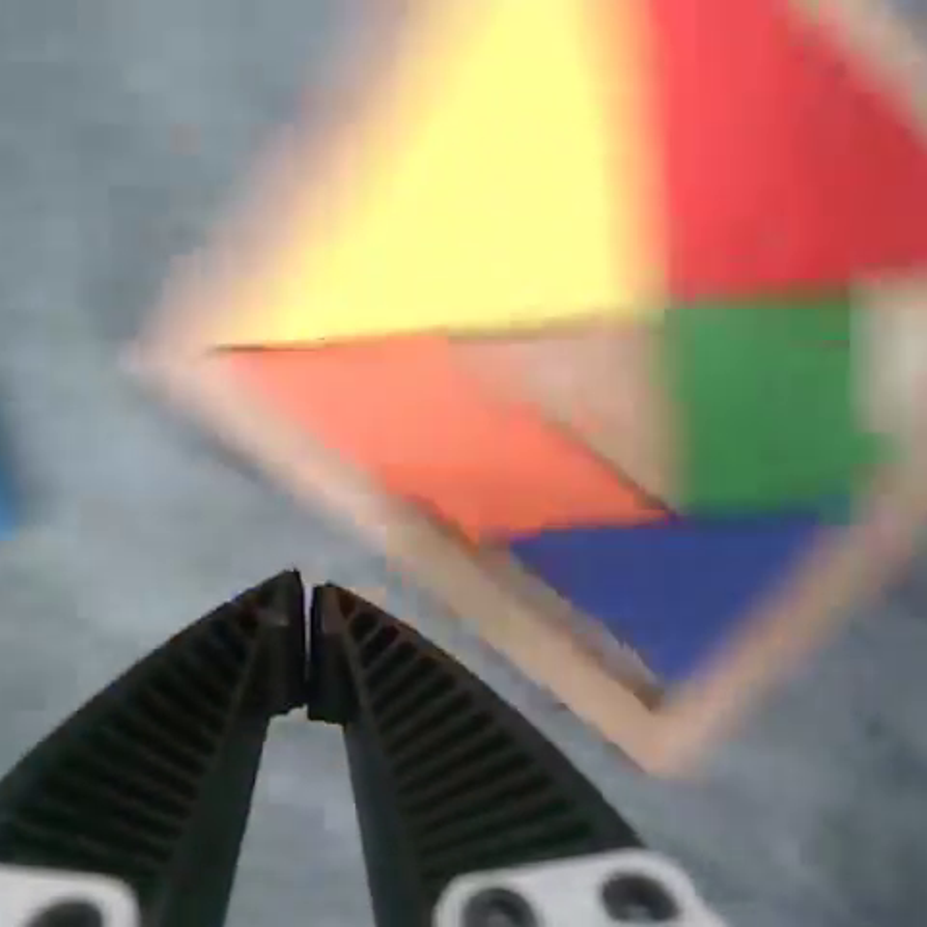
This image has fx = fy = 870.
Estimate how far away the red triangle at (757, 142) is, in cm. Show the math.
Actual size ≈ 4.0 cm
Opposite edges: (664, 150), (915, 129)
Size in the image = sqrt((915 - 664)^2 + (150 - 129)^2) = 252 px
Depth = focal length * actual size / size in the image = 870 * 4.0 / 252 = 13.8 cm
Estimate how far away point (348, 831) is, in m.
0.179
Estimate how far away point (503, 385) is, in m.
0.152
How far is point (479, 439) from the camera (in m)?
0.154
